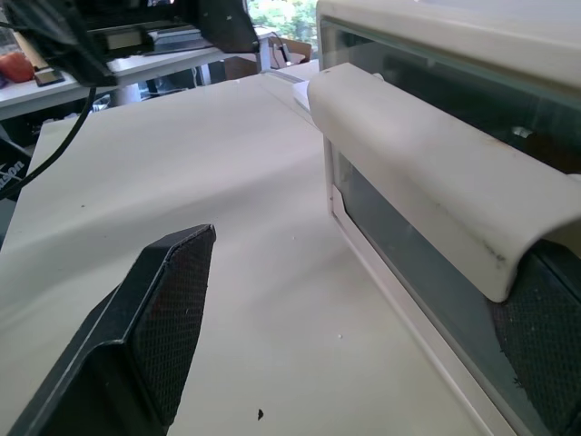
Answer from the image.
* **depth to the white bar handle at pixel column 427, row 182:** 9.7 centimeters.
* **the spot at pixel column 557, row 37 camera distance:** 9.1 centimeters.
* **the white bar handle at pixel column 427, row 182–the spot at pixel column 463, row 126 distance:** 2.4 centimeters.
